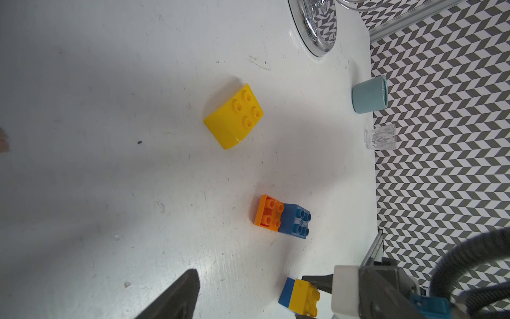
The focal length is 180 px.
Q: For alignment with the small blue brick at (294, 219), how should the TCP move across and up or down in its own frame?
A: right by 31 mm, down by 52 mm
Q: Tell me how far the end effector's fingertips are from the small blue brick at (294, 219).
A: 113 mm
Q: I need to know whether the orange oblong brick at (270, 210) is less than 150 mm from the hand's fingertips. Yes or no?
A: yes
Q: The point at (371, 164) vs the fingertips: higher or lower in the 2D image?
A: higher
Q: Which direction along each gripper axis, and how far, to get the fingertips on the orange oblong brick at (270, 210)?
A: right by 2 mm, down by 41 mm, forward by 97 mm
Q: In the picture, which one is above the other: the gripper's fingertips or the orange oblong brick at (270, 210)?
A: the orange oblong brick at (270, 210)
